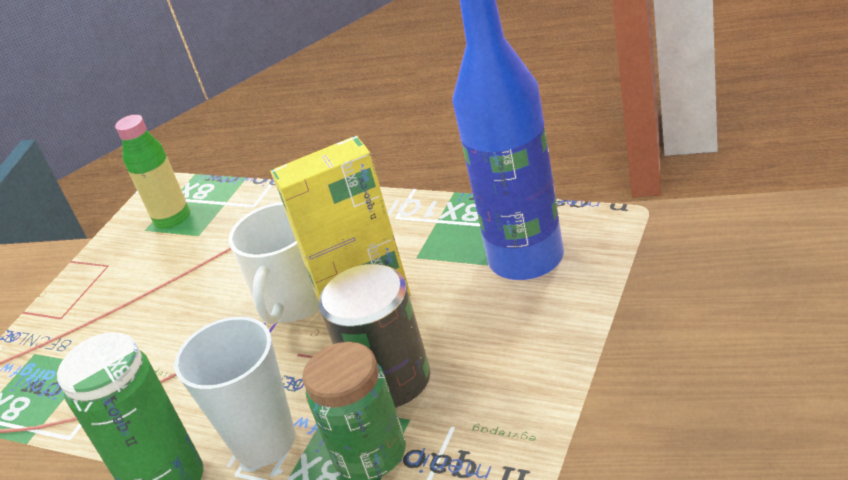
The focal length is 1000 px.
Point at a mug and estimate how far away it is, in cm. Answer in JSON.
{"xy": [274, 269], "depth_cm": 94.1}
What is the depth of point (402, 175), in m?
2.838
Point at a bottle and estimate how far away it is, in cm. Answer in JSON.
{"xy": [152, 174], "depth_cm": 111.3}
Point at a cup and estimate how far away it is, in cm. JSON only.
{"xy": [244, 399], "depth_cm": 78.4}
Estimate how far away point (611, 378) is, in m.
0.840
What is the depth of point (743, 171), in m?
2.532
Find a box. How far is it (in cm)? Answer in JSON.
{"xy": [337, 212], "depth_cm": 89.1}
